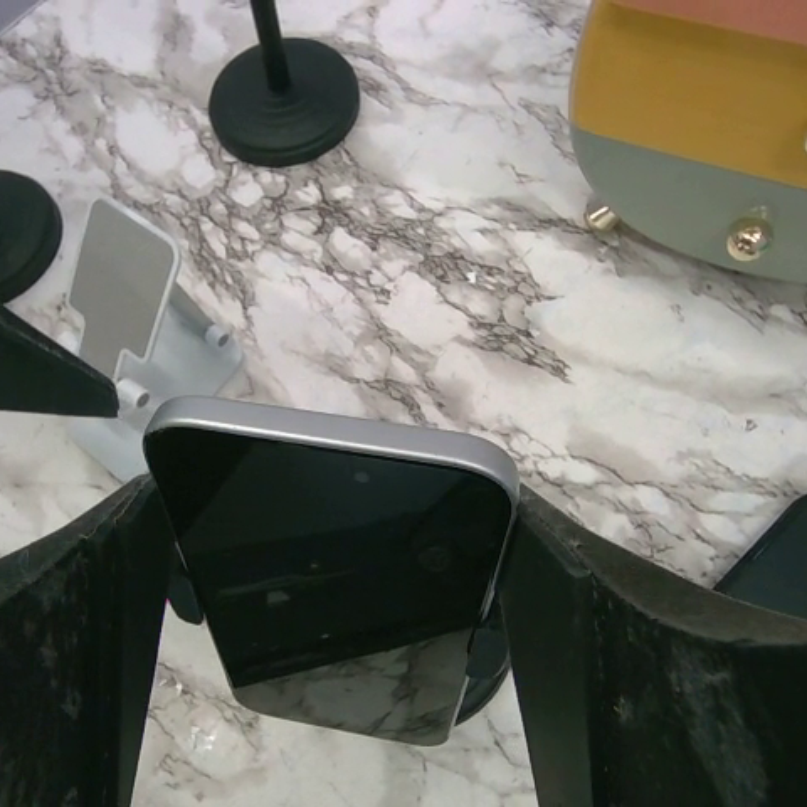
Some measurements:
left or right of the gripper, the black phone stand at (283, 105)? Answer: left
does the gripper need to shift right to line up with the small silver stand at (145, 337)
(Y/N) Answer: N
